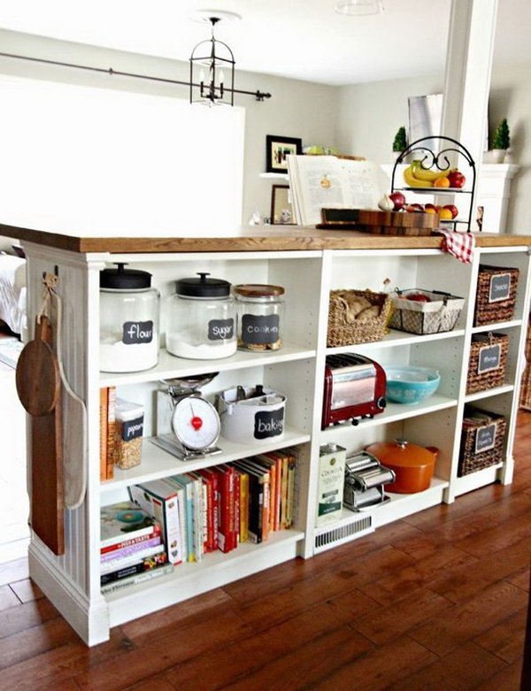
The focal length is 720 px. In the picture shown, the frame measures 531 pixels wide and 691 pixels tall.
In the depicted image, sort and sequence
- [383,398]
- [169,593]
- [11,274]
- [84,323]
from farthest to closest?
[11,274] > [383,398] > [169,593] > [84,323]

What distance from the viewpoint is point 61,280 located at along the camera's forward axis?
6.35ft

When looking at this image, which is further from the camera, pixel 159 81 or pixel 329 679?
pixel 159 81

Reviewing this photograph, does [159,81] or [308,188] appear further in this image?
[159,81]

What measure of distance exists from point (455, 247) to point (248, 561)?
1.36m

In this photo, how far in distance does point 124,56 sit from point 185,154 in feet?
3.65

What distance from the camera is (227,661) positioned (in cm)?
196

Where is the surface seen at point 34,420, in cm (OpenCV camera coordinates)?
(-69, 22, 215)

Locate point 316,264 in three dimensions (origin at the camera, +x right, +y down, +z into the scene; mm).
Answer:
(165, -261, 2336)

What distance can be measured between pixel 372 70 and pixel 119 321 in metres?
5.44

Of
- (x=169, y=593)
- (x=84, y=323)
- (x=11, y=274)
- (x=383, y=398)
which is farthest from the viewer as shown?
(x=11, y=274)

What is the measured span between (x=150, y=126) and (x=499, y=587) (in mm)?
5644

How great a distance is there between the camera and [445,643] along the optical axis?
209 centimetres

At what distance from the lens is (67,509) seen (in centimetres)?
204

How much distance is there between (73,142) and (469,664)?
578 cm

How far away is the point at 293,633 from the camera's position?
2.10 metres

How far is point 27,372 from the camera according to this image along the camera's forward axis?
2029 mm

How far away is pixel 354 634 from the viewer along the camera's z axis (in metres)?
2.11

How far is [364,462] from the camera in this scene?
2787 millimetres

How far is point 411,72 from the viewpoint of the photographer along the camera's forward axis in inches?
264

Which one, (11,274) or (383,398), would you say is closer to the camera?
(383,398)

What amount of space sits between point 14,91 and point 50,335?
486 cm

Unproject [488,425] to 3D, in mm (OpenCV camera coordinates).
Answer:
(983, 351, 3170)
